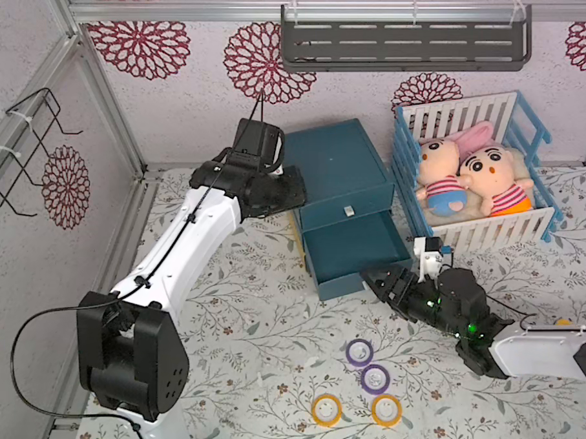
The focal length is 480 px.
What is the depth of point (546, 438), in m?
0.822
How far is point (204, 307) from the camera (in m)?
0.985
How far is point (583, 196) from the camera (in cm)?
118.5
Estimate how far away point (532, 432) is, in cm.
83.2
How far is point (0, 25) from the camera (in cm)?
78.3
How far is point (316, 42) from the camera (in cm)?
102.8
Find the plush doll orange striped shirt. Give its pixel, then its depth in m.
(490, 172), 1.020 m
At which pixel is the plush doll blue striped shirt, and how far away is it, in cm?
(448, 197), 103.8 cm
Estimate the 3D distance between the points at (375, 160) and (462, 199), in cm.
23.2
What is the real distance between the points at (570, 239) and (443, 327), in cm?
51.0
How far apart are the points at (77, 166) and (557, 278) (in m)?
1.053
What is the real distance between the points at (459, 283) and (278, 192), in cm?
30.6
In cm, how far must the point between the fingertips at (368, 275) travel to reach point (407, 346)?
17.2
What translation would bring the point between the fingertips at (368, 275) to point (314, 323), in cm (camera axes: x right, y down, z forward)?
-10.3, 10.7, 8.9
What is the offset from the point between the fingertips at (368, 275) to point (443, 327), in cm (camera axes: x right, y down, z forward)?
11.2, 6.6, -11.6
